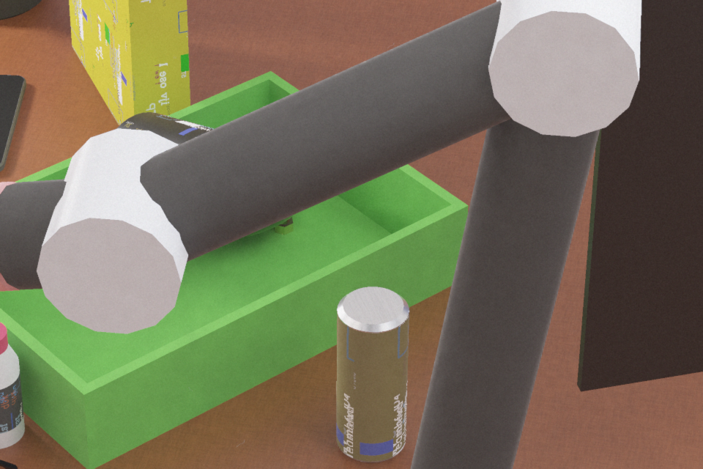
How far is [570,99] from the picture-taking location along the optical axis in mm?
1429

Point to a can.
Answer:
(372,374)

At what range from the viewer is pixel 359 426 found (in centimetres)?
192.4

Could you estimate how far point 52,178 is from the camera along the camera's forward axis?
6.971ft

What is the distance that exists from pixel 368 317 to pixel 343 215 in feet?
1.101

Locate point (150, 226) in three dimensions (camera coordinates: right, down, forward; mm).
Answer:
(-113, -5, 1443)

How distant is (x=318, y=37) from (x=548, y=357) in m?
0.516

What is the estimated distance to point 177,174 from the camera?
1.462 metres

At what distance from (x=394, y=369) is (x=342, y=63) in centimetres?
57.0

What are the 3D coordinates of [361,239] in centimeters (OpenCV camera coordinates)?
(0.8, 0.5, 217.2)

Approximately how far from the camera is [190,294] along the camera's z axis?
210.9cm

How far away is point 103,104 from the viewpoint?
2342 mm

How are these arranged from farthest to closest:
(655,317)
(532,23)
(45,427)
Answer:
(45,427) → (655,317) → (532,23)

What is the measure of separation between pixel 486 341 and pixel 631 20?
235 mm

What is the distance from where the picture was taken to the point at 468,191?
88.02 inches

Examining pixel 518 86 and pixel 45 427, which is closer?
pixel 518 86

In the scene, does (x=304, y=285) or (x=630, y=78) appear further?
(x=304, y=285)

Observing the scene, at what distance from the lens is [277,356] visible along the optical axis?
2021mm
